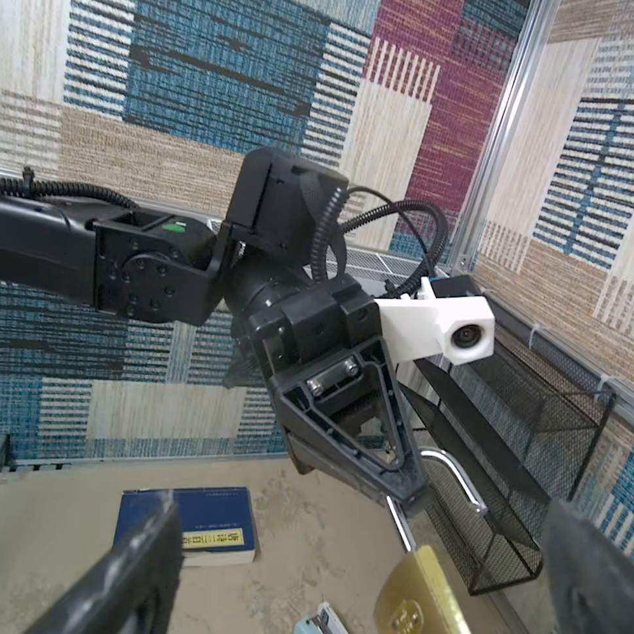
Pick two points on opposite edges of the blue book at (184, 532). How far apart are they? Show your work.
True span: about 11.8 cm
Edge pixels: (183, 488), (185, 565)
Span in the image = sqrt((185 - 183)^2 + (565 - 488)^2) = 77 px
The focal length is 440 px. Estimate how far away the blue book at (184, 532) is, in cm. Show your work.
Distance = focal length * true span / span in the image = 440 * 11.8 / 77 = 67.4 cm
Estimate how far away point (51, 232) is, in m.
0.266
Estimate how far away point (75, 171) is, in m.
0.613
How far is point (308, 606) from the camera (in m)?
0.595
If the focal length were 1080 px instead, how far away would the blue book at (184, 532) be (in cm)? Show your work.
Distance = focal length * true span / span in the image = 1080 * 11.8 / 77 = 165.5 cm
